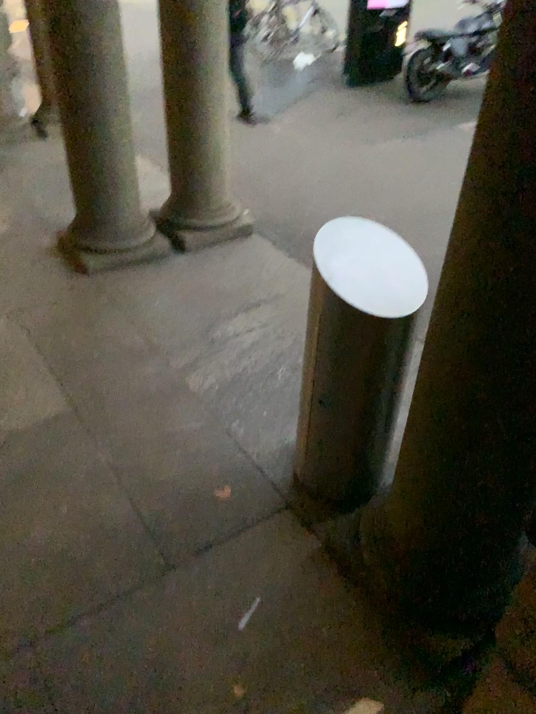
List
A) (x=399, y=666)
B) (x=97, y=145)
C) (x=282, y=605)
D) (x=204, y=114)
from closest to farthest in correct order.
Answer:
(x=399, y=666)
(x=282, y=605)
(x=97, y=145)
(x=204, y=114)

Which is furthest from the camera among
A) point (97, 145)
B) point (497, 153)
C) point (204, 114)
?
point (204, 114)

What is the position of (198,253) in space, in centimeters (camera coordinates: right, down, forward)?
(-47, -66, 406)

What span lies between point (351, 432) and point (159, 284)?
198cm

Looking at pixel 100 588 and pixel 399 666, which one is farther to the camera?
pixel 100 588

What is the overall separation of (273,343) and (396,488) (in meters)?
1.46

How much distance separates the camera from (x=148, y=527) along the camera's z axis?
2.21 metres

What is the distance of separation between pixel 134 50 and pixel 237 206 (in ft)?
4.66

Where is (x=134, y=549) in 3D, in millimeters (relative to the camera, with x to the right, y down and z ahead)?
(-479, 721, 2127)

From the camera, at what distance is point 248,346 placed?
3.19 m

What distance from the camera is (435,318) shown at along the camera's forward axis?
1517 millimetres

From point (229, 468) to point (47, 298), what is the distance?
68.4 inches

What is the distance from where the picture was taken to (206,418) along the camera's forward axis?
271 cm

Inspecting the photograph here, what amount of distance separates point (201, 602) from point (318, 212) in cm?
343

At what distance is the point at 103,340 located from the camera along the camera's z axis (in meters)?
3.17

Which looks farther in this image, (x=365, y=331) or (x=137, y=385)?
(x=137, y=385)

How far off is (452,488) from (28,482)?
1647 mm

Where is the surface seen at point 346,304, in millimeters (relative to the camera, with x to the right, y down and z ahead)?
(244, -140, 1820)

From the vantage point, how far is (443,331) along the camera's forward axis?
4.88ft

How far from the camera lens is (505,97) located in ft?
3.58

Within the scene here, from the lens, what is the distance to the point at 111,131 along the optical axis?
3.49m

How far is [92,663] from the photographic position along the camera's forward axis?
1789 millimetres

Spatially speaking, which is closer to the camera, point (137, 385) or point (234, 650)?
point (234, 650)
